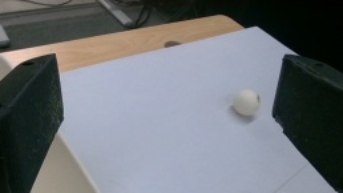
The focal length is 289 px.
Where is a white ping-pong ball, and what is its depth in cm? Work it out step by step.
Pixel: (246, 100)
Opposite edges: (233, 102), (259, 102)
Size in the image = 259 - 233 = 26 px
Real size ≈ 3.8 cm
Distance from the camera = focal length · real size / size in the image = 289 · 3.8 / 26 = 42.2 cm
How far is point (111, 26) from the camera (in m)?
1.94
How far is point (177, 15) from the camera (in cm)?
175.0
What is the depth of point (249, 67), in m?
0.56
